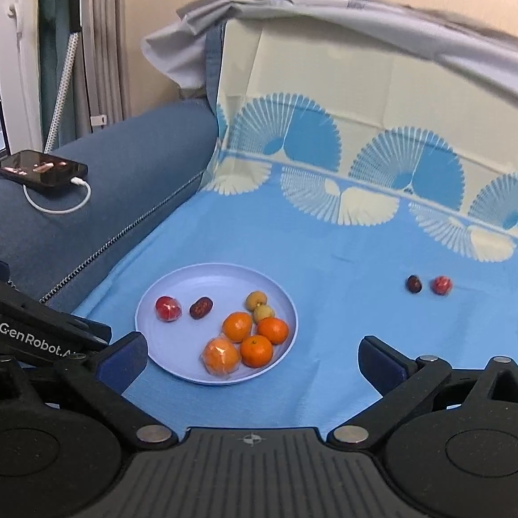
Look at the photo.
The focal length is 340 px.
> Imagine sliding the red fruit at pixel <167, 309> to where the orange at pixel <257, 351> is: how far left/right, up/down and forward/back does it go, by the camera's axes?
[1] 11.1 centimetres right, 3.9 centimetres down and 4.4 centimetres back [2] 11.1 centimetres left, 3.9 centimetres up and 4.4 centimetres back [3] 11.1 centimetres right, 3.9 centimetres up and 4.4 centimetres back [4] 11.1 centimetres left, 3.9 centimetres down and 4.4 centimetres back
[1] 11.1 centimetres right, 3.9 centimetres down and 4.4 centimetres back
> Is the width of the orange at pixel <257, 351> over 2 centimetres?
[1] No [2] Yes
[2] Yes
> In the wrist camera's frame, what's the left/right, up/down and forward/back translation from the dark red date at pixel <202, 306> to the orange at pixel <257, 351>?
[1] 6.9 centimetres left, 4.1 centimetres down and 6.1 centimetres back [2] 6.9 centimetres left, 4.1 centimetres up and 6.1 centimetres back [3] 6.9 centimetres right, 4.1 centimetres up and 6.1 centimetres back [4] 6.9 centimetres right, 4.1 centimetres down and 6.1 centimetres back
[4] 6.9 centimetres right, 4.1 centimetres down and 6.1 centimetres back
